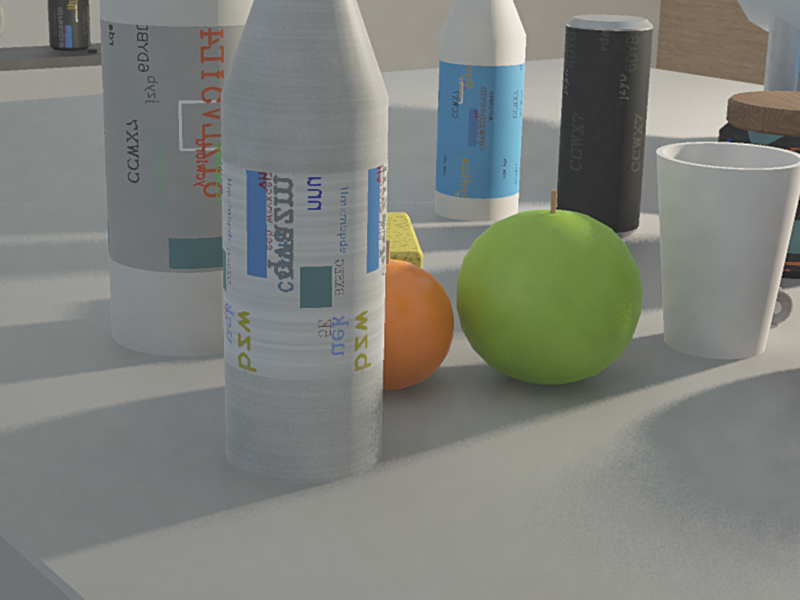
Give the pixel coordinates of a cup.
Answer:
[723, 243]

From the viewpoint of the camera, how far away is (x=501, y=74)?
0.907m

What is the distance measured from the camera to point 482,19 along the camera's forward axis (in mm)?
900

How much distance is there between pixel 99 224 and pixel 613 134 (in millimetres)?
325

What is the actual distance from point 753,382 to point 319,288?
0.236 meters

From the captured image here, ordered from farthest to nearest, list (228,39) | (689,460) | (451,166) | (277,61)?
(451,166) > (228,39) > (689,460) > (277,61)

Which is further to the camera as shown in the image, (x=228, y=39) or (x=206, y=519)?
(x=228, y=39)

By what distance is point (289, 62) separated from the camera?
48.6cm

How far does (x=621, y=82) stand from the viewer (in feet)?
2.822

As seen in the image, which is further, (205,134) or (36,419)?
(205,134)

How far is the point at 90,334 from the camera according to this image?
68.6 cm

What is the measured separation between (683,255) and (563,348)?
0.326ft

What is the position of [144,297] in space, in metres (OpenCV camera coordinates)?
(-0.117, -0.001, 0.654)

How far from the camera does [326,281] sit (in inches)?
19.82

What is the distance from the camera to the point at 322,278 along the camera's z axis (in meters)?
0.503

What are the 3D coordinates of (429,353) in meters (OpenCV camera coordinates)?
(0.012, 0.022, 0.601)

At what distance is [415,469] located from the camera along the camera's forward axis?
1.766 ft

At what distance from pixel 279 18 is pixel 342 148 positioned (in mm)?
49
